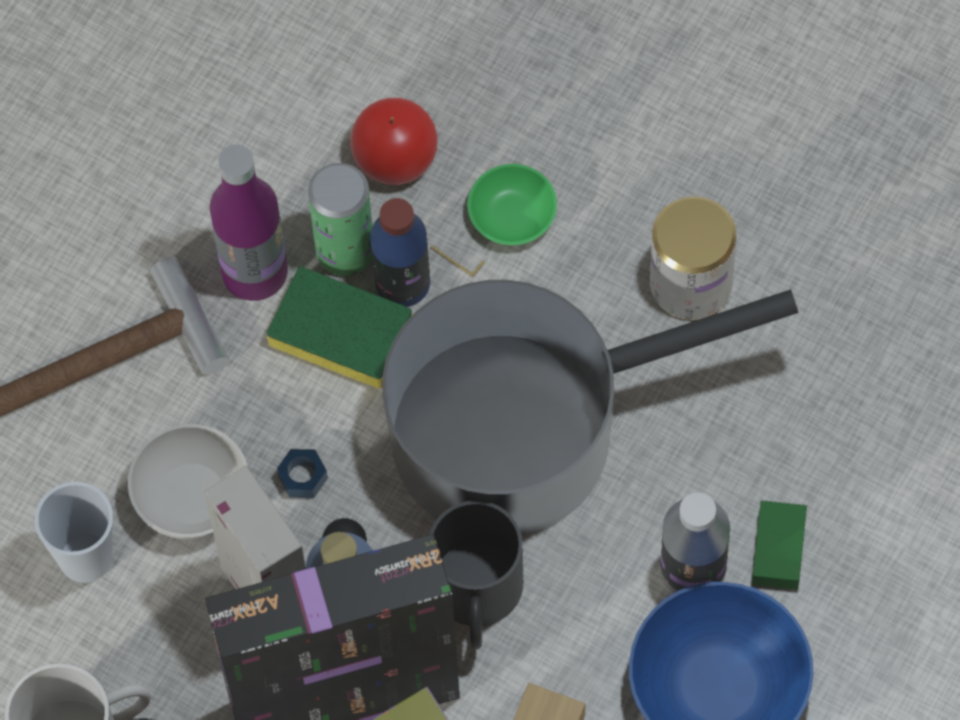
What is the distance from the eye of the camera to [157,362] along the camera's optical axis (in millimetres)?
3783

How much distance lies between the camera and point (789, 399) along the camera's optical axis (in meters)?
3.76

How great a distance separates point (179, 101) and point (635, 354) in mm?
526

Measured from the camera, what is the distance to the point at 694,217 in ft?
12.16

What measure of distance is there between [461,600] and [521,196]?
415 mm

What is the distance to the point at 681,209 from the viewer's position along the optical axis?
3709 millimetres

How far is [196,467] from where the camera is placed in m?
3.74

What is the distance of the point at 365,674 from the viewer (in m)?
3.52

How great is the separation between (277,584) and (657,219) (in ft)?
1.74

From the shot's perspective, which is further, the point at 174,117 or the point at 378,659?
the point at 174,117

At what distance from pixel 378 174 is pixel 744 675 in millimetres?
562

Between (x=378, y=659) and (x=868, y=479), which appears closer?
(x=378, y=659)

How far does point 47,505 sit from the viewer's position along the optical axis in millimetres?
3639

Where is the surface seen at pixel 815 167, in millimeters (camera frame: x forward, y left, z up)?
(3844, -304, 175)

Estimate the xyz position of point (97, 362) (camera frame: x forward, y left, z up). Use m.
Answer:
(3.759, 0.339, -0.002)

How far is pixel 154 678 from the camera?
366.8 centimetres

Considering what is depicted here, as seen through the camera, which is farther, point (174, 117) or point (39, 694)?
point (174, 117)
